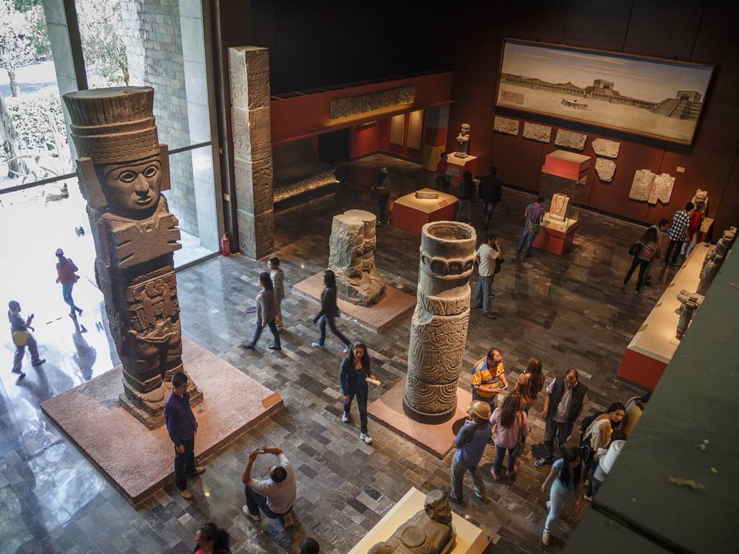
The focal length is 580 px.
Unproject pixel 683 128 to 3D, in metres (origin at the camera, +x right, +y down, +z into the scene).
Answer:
(6.90, -3.27, 12.75)

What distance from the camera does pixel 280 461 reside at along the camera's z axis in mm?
5723

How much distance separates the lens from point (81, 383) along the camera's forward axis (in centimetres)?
790

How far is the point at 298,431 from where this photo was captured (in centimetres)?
730

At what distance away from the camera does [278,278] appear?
8655 mm

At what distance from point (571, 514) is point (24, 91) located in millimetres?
9023

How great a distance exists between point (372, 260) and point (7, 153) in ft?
19.1

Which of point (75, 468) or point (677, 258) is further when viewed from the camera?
point (677, 258)

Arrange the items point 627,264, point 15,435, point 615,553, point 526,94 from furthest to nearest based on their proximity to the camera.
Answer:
1. point 526,94
2. point 627,264
3. point 15,435
4. point 615,553

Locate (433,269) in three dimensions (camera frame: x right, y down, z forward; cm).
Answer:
(73, -8, 654)

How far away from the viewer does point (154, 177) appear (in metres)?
6.20

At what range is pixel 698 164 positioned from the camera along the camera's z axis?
1282 centimetres

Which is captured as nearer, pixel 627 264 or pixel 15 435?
pixel 15 435

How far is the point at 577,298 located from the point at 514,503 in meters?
5.29

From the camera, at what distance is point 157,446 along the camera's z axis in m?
6.83

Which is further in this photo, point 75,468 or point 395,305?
point 395,305

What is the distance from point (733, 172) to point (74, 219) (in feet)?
43.0

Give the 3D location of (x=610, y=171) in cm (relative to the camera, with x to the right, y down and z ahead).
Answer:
(586, -257, 1408)

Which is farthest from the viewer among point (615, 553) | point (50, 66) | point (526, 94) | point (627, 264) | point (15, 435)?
point (526, 94)

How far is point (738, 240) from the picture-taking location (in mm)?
2867

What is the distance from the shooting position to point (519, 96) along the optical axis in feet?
49.2

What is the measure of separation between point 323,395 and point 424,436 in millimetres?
1534

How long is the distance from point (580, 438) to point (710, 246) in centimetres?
695
